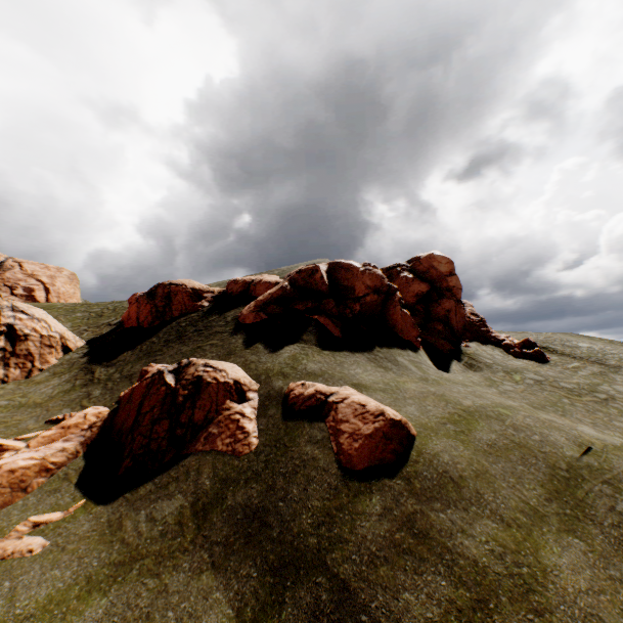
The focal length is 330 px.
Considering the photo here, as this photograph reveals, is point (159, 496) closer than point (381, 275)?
Yes

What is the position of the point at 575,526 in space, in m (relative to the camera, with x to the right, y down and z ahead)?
(7.11, 5.80, 8.94)

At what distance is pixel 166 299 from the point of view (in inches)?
962

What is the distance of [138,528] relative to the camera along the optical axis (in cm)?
919

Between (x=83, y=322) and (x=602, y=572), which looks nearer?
(x=602, y=572)

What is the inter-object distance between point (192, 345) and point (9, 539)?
1117 cm

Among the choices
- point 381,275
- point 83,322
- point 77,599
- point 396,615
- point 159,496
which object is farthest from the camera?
point 83,322

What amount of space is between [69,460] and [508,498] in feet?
48.3

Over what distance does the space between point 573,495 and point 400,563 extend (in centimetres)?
624

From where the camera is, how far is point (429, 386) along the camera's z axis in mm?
15350

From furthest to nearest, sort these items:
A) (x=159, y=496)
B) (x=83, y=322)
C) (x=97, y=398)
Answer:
(x=83, y=322), (x=97, y=398), (x=159, y=496)

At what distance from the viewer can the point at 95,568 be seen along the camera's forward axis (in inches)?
324

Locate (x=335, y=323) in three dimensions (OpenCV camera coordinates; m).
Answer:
(1.33, 0.72, 18.60)

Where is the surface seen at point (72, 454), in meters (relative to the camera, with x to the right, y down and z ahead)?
(-8.95, 5.37, 12.12)

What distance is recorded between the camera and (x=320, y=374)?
14.4 m

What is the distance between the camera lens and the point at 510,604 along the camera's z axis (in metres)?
6.86

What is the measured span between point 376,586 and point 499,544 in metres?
3.29

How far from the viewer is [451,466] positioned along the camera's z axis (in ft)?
32.1

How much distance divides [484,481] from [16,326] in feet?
83.5

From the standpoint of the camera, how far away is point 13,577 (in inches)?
314

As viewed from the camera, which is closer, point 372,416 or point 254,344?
point 372,416

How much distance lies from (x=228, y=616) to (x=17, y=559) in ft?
19.7

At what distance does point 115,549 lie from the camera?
8710 millimetres
